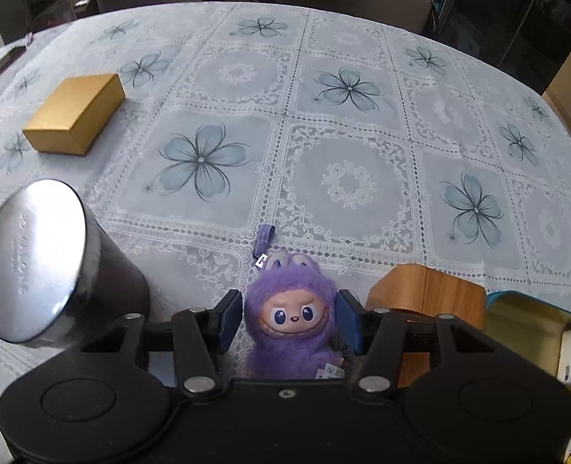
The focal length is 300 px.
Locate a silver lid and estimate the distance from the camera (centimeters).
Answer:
[47, 270], 9.2 centimeters

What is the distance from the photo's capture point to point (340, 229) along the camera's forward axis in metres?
0.22

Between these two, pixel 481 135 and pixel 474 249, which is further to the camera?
pixel 481 135

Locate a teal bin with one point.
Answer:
[543, 346]

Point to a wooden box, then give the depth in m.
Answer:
(428, 294), 0.134 m

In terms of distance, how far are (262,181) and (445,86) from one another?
29.8 cm

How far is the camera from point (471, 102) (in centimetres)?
32.1

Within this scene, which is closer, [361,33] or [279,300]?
[279,300]

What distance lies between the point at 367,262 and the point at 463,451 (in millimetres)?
176

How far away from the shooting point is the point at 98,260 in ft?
0.36

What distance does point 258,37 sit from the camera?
13.31 inches

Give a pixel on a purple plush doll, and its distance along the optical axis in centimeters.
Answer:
[291,320], 15.0 centimeters

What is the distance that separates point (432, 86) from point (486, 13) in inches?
57.38

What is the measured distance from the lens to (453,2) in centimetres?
97.1

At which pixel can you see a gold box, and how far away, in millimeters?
[74, 113], 209 millimeters

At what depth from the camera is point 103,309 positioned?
0.12m

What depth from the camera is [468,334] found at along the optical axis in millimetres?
73

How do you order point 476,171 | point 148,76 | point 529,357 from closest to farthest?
1. point 529,357
2. point 476,171
3. point 148,76

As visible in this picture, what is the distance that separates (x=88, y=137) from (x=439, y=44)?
1.801 feet

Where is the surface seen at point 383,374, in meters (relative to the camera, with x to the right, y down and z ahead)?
(0.022, 0.033, 0.060)

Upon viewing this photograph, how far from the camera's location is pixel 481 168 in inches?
10.36

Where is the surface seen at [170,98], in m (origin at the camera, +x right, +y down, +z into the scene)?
(-0.120, -0.139, 0.272)
